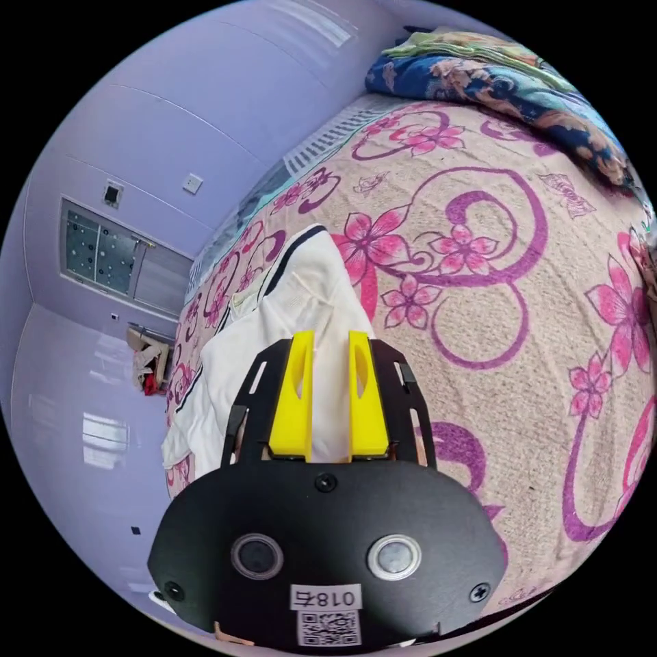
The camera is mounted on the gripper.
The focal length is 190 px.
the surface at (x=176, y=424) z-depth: 539 millimeters
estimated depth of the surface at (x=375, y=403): 76 millimeters
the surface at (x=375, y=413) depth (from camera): 72 millimeters
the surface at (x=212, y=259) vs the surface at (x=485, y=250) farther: The surface at (x=212, y=259)
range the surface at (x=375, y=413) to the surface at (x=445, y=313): 143 millimeters
